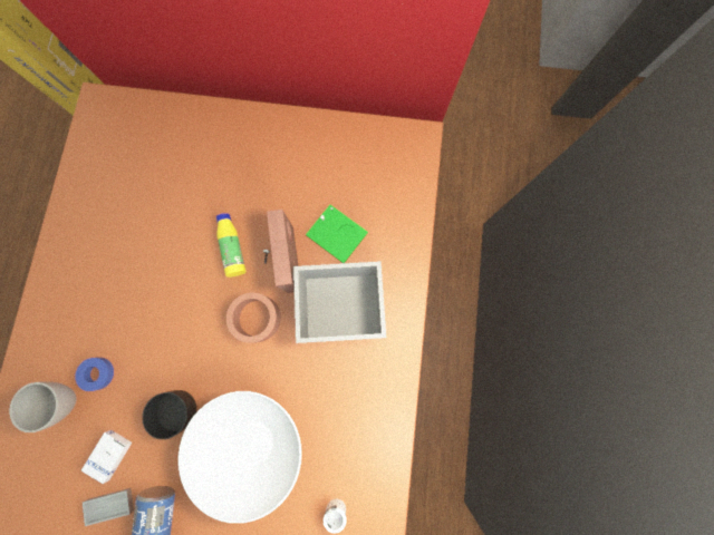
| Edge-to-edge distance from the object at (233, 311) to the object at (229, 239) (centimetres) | 5.2 |
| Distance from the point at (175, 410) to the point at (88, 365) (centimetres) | 20.3 |
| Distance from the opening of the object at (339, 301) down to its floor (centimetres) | 11.2 |
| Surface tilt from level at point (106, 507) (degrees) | 0 |
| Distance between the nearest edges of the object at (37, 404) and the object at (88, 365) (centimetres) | 1.5 |
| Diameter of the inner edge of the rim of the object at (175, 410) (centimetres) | 8.3 |
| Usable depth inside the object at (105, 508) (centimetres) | 1.1 |
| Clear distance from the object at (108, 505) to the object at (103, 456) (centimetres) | 2.5 |
